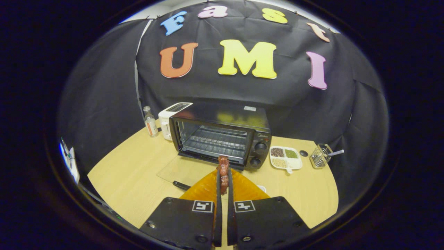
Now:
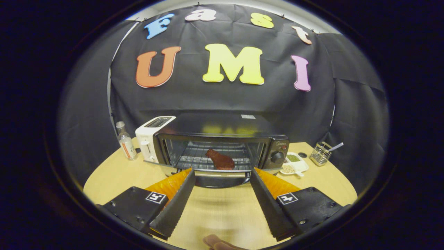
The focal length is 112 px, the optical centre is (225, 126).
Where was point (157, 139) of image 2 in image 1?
[172, 121]
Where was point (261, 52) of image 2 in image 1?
[274, 47]
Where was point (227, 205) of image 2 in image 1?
hidden
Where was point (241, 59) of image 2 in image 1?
[254, 54]
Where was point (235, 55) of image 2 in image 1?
[248, 50]
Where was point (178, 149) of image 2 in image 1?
[189, 129]
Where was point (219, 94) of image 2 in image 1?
[232, 86]
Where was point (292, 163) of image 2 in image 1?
[287, 159]
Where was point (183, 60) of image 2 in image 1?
[200, 54]
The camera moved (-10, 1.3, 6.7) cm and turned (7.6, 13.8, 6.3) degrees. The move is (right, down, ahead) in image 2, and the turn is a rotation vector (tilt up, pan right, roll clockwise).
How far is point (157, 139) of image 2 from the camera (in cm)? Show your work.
Same point in image 1: (172, 121)
Lens distortion: too large to triangulate
Depth: about 23.5 cm
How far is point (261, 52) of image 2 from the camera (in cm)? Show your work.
Same point in image 1: (274, 47)
Lens distortion: too large to triangulate
Depth: about 51.7 cm
